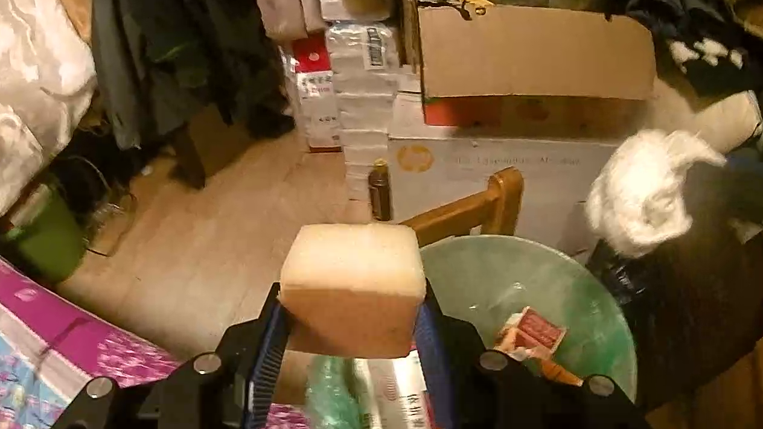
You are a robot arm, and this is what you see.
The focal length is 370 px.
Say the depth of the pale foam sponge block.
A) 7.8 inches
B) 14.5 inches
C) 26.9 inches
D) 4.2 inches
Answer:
D
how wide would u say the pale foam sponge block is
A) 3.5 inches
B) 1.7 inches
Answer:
B
